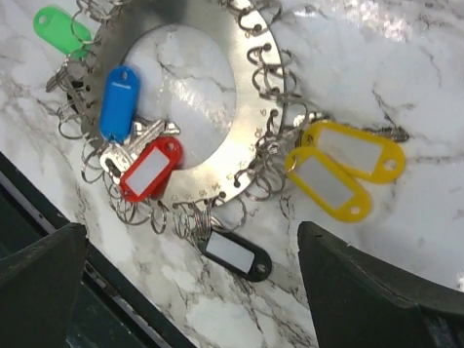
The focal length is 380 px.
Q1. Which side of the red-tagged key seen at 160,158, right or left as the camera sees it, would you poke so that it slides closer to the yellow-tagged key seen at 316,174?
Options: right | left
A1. left

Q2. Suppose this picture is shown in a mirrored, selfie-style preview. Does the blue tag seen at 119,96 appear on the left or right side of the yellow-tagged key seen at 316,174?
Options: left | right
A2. right

